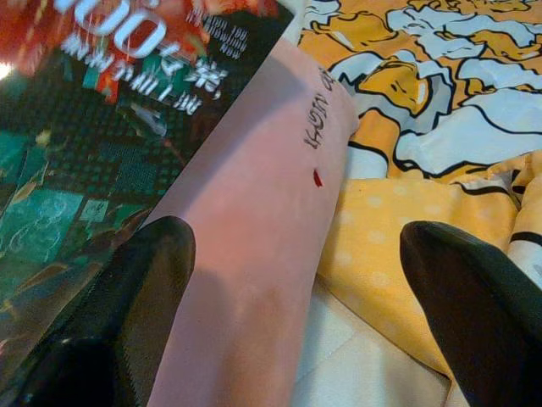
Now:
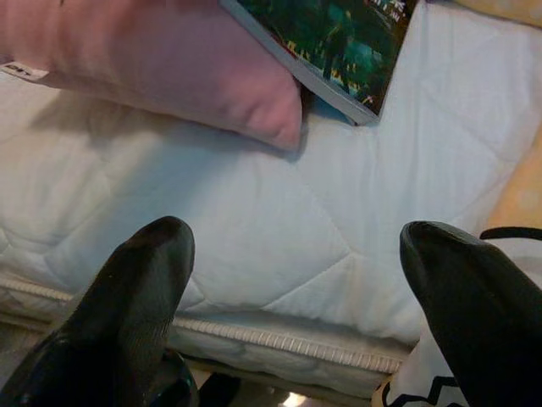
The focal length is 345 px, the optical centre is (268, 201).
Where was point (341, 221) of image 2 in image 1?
out of view
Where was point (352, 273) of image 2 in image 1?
out of view
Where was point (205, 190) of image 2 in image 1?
out of view
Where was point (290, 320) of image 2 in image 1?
out of view
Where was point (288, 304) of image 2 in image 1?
out of view
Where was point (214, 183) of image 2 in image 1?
out of view
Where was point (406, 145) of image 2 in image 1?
out of view
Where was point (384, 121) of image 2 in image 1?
out of view
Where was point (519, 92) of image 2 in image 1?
out of view
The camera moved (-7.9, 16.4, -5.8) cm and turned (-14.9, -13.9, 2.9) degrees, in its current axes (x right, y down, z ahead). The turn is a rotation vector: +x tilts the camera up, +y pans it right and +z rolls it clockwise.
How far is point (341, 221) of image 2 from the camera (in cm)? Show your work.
Same point in image 1: out of view, so can't triangulate
Estimated depth ≈ 23.3 cm
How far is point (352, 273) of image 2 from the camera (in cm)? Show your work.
Same point in image 1: out of view, so can't triangulate
Estimated depth ≈ 23.0 cm
